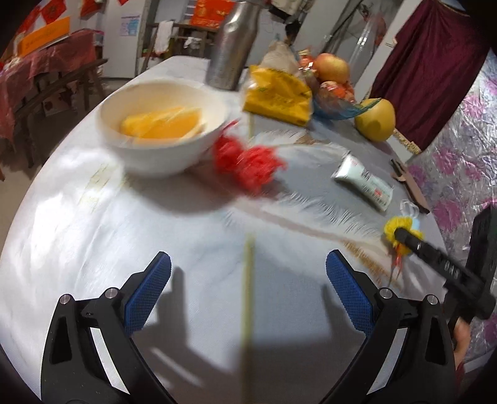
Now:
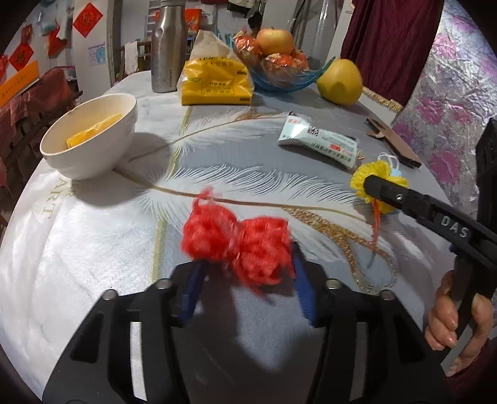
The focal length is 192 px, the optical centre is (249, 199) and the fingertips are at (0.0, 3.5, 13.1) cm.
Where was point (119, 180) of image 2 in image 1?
[192, 183]
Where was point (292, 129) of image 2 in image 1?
[349, 169]
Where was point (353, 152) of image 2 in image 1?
[389, 198]
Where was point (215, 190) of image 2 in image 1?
[294, 215]
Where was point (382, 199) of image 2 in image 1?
[406, 244]
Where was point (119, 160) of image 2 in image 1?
[196, 162]
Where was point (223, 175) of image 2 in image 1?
[297, 201]
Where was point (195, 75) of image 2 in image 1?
[263, 85]
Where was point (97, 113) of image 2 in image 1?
[165, 99]
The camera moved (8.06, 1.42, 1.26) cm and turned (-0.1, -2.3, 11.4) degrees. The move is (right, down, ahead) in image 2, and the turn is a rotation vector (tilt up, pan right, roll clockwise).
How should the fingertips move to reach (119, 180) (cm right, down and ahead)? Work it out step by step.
In image 1: (192, 183)
Lens distortion: too large to triangulate
Depth ≈ 15.5 cm
Right of the camera ≈ -12.6 cm
Down from the camera ≈ -1.9 cm
Offset = (right, down, depth) - fingertips = (-12.6, -1.9, 15.5) - (0.0, 3.5, 13.1) = (-12.6, -5.4, 2.4) cm
Between the fingers? no
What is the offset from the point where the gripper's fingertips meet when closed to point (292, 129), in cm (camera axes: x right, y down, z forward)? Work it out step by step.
In image 1: (349, 169)
Lens distortion: too large to triangulate
Depth ≈ 20.8 cm
Right of the camera ≈ 5.0 cm
Down from the camera ≈ -8.2 cm
Offset = (right, down, depth) - fingertips = (5.0, -8.2, 20.8) - (0.0, 3.5, 13.1) = (5.0, -11.7, 7.7) cm
Between the fingers? no
